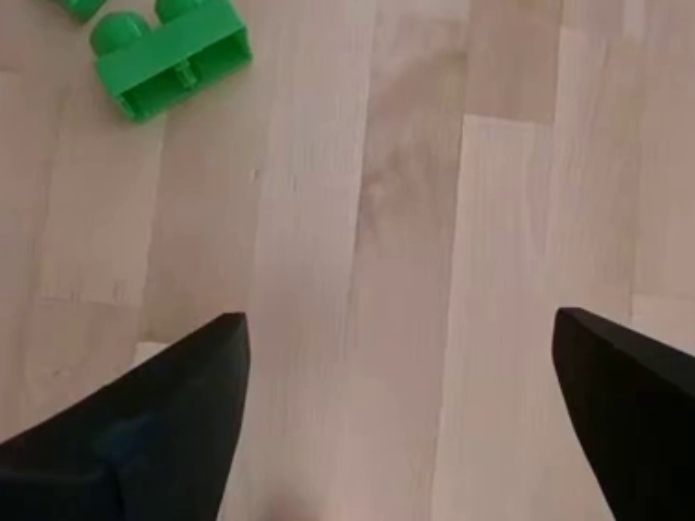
The sideways correction needed to align the end effector with the green brick near <161, 63> is 82 mm left.
The picture puts the green brick near <161, 63> at a depth of 244 mm.
According to the wrist camera, the green brick near <161, 63> sits relative to the claw's center line at 37 mm up.
